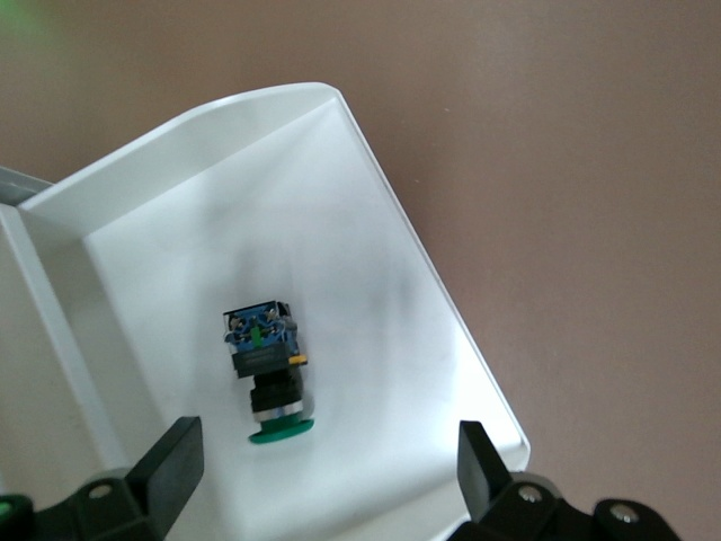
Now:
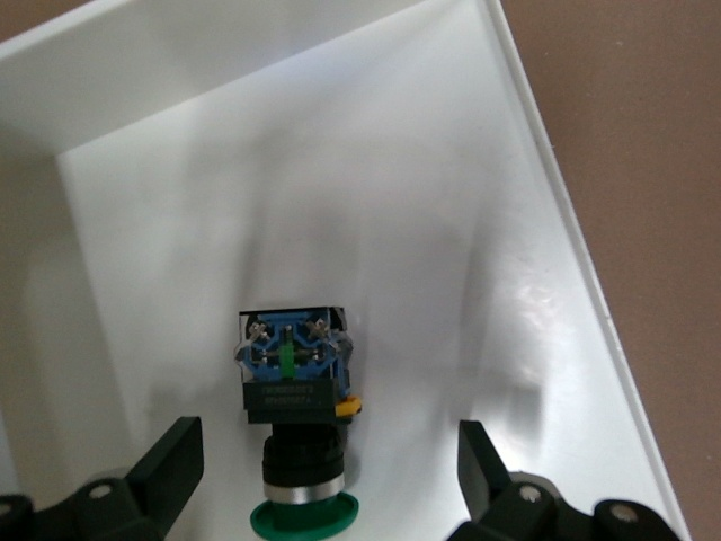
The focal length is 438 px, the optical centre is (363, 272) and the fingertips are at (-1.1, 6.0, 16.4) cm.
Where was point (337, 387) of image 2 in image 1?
[288, 347]
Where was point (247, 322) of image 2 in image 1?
[228, 319]
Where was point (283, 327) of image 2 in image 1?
[250, 317]
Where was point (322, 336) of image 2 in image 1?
[274, 318]
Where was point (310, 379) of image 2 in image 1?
[271, 344]
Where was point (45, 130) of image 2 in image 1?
[78, 223]
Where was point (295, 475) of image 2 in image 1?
[270, 401]
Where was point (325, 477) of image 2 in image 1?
[289, 400]
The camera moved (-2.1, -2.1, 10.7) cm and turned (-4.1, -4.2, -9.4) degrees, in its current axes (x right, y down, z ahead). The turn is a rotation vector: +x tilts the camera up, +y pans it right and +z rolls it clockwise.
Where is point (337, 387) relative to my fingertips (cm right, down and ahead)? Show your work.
In image 1: (288, 347)
Lens distortion: small
Corrected for the turn = (288, 347) rotated by (4.1, 4.2, 9.4) degrees = (313, 304)
Disparity in y = 304 − 387 = -83 px
Pixels from centre = 304 − 272 = 32 px
Depth = (focal length × move down − pixels from centre × move ahead) ÷ disparity = (438 × (-2.1) − 32 × 10.7) ÷ (-83) = (-919.8 − 342.4) ÷ (-83) = -1262.2 ÷ (-83) = 15.2 cm
Right of the camera = (x − centre x) × depth ÷ focal length = (337 − 363) × 15.2 ÷ 438 = -0.9 cm
Down from the camera = (y − centre y) × depth ÷ focal length = (387 − 272) × 15.2 ÷ 438 = 4.0 cm
Offset = (right, down, depth) − fingertips = (-0.9, 4.0, 15.2) − (-1.1, 6.0, 16.4) = (0.2, -2.0, -1.2) cm
Between the fingers? no
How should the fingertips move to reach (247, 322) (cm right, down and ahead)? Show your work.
In image 1: (228, 319)
Lens distortion: small
Corrected for the turn = (228, 319) rotated by (4.1, 4.2, 9.4) degrees = (260, 267)
Disparity in y = 267 − 322 = -55 px
Pixels from centre = 267 − 272 = -5 px
Depth = (focal length × move down − pixels from centre × move ahead) ÷ disparity = (438 × (-2.1) − (-5) × 10.7) ÷ (-55) = (-919.8 − (-53.5)) ÷ (-55) = -866.3 ÷ (-55) = 15.8 cm
Right of the camera = (x − centre x) × depth ÷ focal length = (247 − 363) × 15.8 ÷ 438 = -4.2 cm
Down from the camera = (y − centre y) × depth ÷ focal length = (322 − 272) × 15.8 ÷ 438 = 1.8 cm
Offset = (right, down, depth) − fingertips = (-4.2, 1.8, 15.8) − (-1.1, 6.0, 16.4) = (-3.1, -4.2, -0.6) cm
Between the fingers? no
